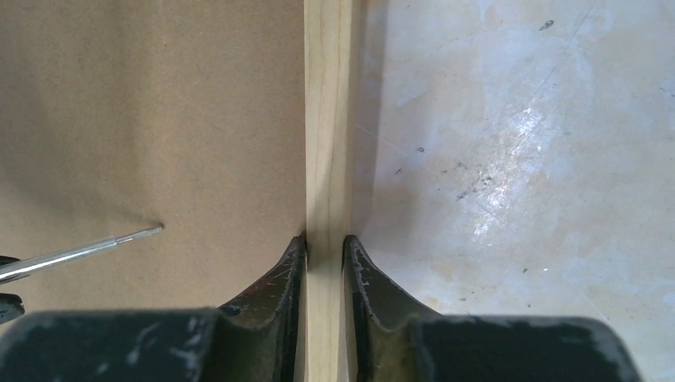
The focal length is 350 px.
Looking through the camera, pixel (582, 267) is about 0.133 m away.
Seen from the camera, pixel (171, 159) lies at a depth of 0.150 m.
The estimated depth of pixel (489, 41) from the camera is 0.110 m.
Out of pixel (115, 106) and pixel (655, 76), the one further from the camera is pixel (115, 106).
